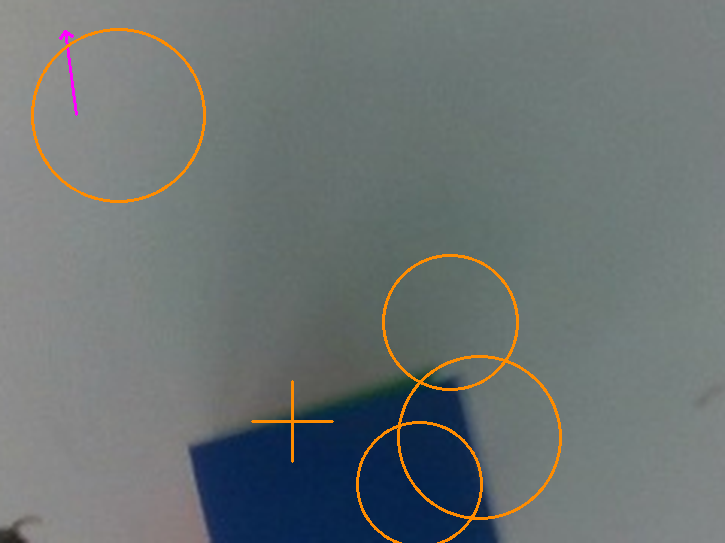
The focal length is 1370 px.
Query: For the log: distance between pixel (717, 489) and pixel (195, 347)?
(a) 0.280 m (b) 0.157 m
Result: b
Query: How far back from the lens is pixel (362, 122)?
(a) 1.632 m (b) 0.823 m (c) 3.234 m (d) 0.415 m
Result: d
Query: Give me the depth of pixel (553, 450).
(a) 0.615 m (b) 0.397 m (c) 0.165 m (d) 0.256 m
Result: b
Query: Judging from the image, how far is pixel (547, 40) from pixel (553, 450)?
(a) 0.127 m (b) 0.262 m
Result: a
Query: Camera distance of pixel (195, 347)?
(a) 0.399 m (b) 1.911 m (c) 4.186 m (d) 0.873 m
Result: a
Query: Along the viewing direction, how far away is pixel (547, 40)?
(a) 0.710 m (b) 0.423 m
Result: b
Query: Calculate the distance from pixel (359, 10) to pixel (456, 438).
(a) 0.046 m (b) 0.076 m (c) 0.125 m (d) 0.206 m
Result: d
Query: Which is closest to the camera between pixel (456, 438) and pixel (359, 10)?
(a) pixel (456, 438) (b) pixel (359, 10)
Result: a
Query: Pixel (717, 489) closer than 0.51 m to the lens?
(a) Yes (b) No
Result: a
